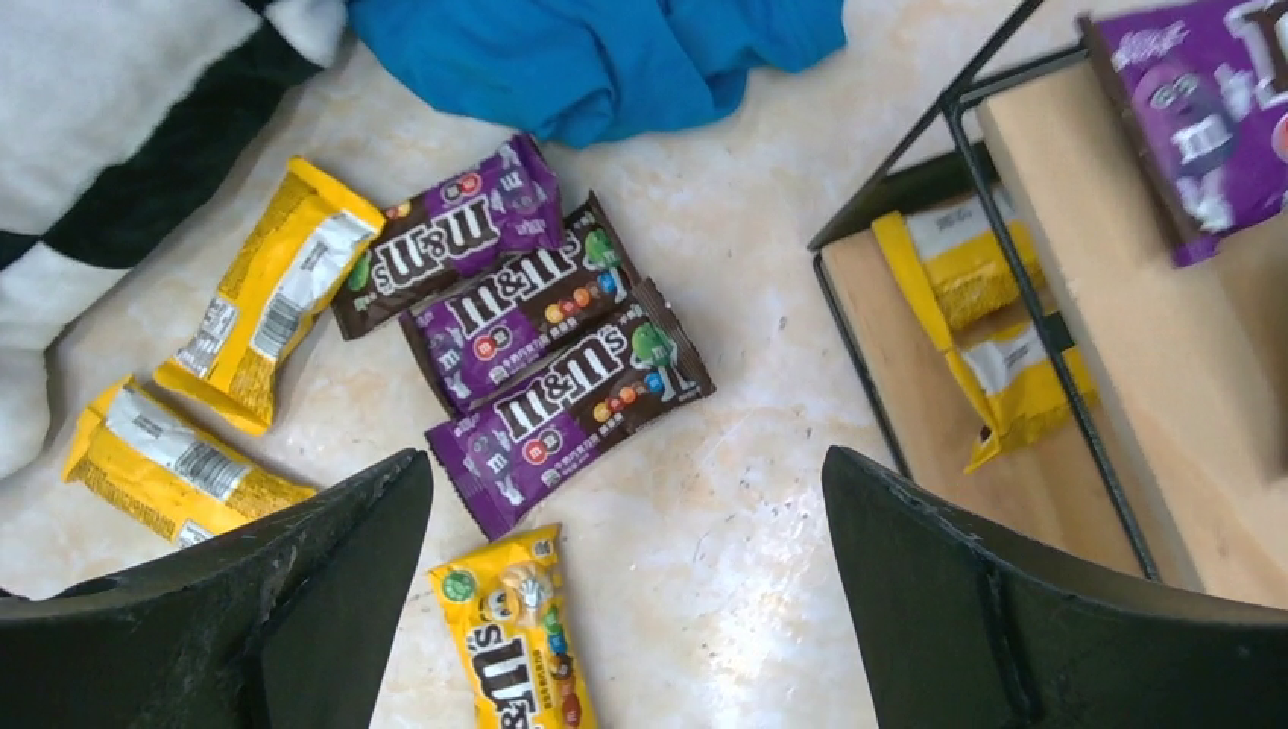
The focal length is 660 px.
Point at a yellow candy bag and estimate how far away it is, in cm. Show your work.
Location: (315, 231)
Edges: (208, 406), (345, 189)
Span in pixels = √((345 - 208)² + (406 - 189)²) = 257 px
True span ≈ 12.7 cm
Depth = focal length · true span / span in pixels = 660 · 12.7 / 257 = 32.6 cm
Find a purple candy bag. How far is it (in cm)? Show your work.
Location: (480, 219)
Edges: (352, 273), (556, 183)
Span in pixels = √((556 - 352)² + (273 - 183)²) = 223 px
True span ≈ 11.3 cm
Depth = focal length · true span / span in pixels = 660 · 11.3 / 223 = 33.4 cm
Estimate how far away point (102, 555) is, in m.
0.336
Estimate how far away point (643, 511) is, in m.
0.328
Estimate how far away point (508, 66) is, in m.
0.294
